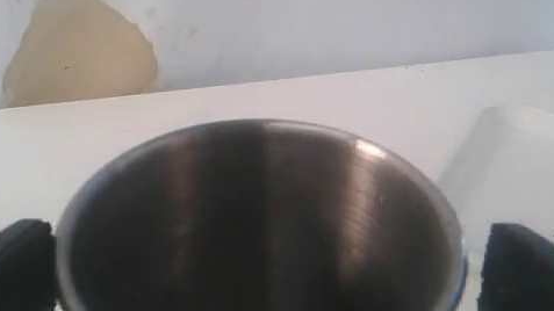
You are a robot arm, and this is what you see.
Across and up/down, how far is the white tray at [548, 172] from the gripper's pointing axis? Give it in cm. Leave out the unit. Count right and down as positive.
(18.8, 10.6)
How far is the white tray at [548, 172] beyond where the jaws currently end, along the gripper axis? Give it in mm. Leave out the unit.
238
